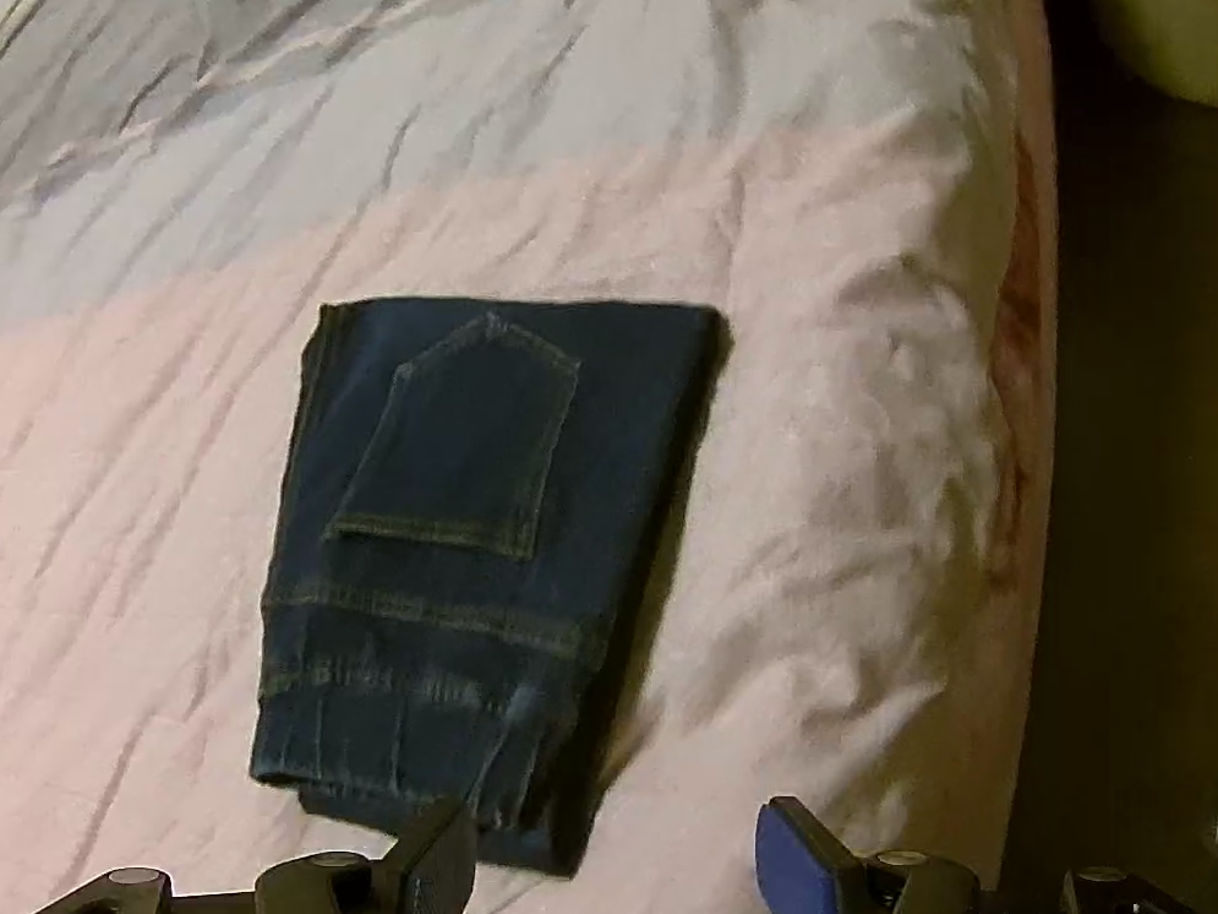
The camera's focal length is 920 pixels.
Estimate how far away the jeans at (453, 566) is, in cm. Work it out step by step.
True size ≈ 29.2 cm
Edge pixels: (383, 829), (523, 305)
Size in pixels = √((523 − 383)² + (829 − 305)²) = 542 px
Depth = focal length × true size ÷ size in pixels = 920 × 29.2 ÷ 542 = 49.6 cm
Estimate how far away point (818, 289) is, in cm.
43.6
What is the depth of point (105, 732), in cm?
59.4
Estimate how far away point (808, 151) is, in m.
0.47
